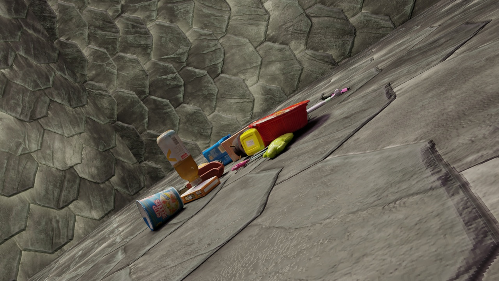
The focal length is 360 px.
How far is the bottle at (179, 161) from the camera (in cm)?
111.9
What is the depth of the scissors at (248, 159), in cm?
107.7
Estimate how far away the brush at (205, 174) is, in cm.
118.5
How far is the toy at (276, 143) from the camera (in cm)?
93.2
